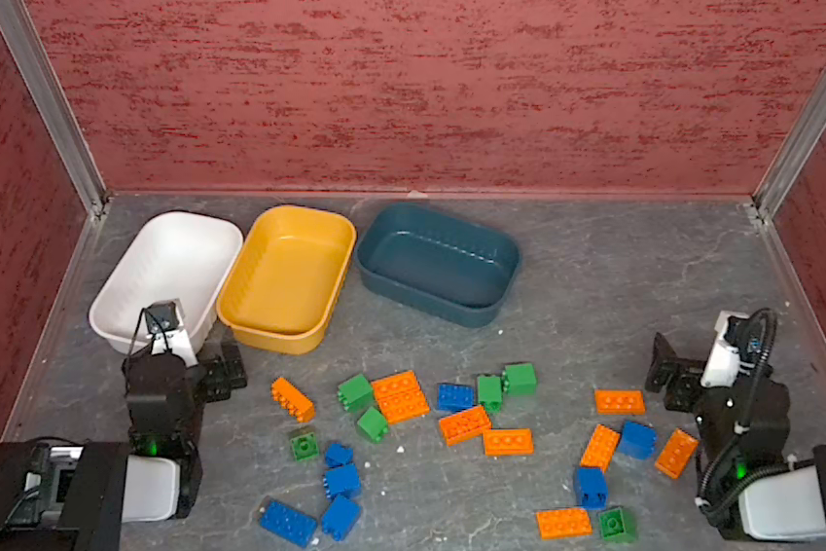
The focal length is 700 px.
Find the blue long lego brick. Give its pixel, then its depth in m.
(281, 520), 0.868 m
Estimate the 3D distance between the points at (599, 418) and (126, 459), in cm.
65.0
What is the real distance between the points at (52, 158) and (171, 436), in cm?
64.1
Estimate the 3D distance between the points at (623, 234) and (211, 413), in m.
0.725
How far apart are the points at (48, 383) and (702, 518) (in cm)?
92.2
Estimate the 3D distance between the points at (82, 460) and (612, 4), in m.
0.864
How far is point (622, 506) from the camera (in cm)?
89.5
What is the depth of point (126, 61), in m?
1.064
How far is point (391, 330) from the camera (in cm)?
106.9
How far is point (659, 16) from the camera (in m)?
0.992
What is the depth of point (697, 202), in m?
1.234
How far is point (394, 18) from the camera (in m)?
0.996
